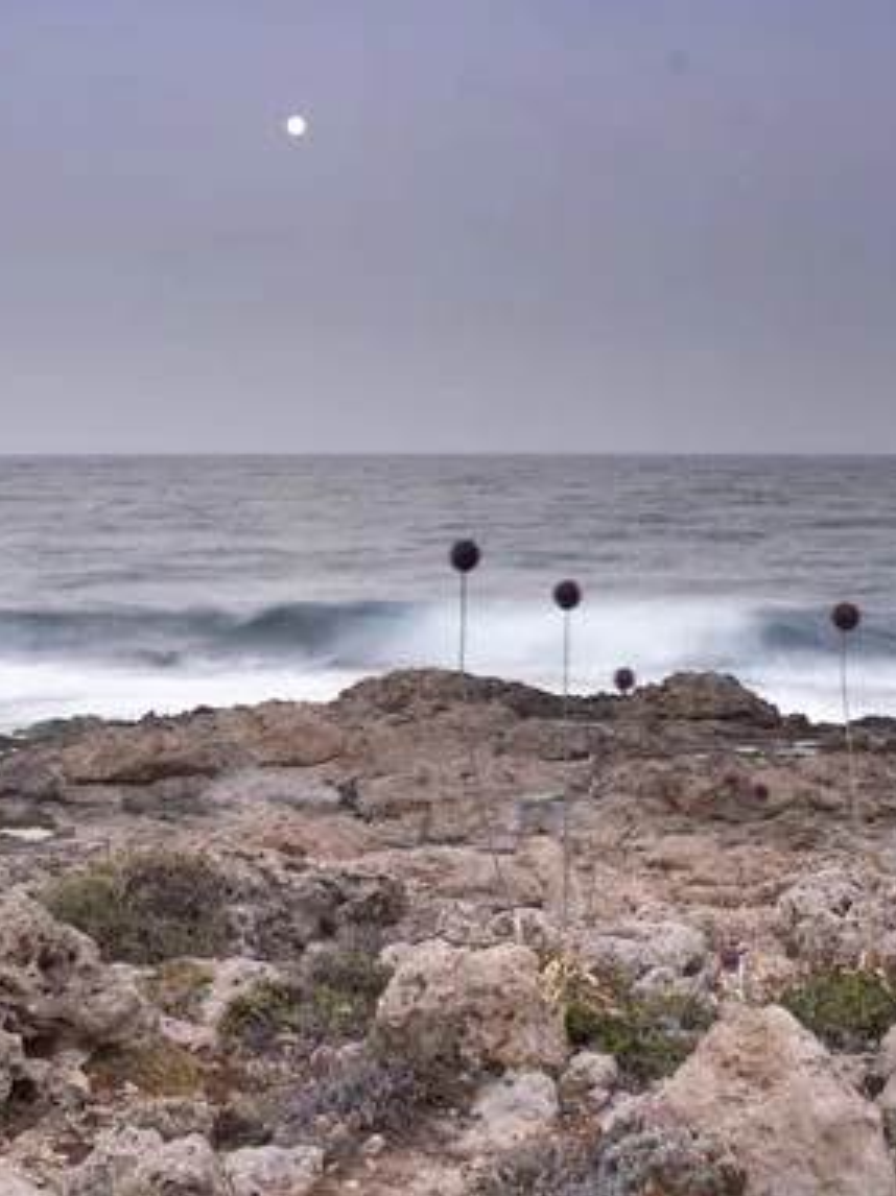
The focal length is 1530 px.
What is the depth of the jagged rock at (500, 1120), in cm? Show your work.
Opposite edges: (453, 1149), (557, 1088)
True size ≈ 36.0 cm
Apparent size = √((557 - 453)² + (1149 - 1088)²) = 121 px
Distance from the camera = focal length × true size / apparent size = 1530 × 36.0 / 121 = 455.2 cm
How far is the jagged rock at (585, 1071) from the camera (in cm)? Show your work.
Opposite edges: (561, 1072), (619, 1072)
True size ≈ 18.0 cm
Apparent size = 619 - 561 = 58 px
Distance from the camera = focal length × true size / apparent size = 1530 × 18.0 / 58 = 474.8 cm
